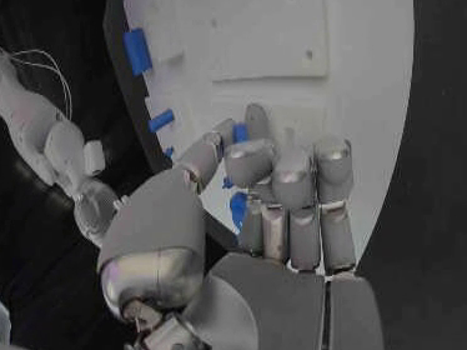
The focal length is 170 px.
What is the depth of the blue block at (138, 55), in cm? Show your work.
Real size ≈ 6.0 cm
Opposite edges: (131, 30), (143, 72)
Apparent size = sqrt((143 - 131)^2 + (72 - 30)^2) = 44 px
Depth = focal length * real size / apparent size = 170 * 6.0 / 44 = 23.2 cm
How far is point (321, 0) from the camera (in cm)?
7.1
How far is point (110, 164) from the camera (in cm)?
63.0
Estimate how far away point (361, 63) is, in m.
0.08
